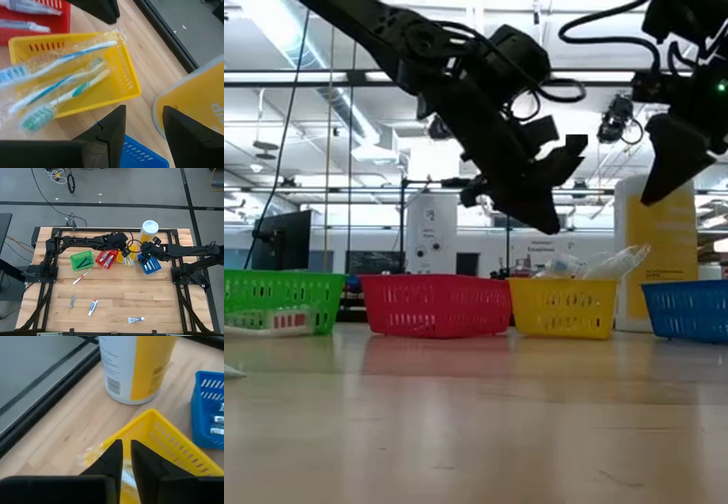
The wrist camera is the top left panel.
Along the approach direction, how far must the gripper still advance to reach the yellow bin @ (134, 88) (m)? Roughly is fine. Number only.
0.12

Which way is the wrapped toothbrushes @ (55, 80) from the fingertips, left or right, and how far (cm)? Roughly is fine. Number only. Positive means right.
-11

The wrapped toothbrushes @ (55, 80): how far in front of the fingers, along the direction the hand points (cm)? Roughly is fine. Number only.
9

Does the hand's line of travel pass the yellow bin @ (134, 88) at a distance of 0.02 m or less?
no

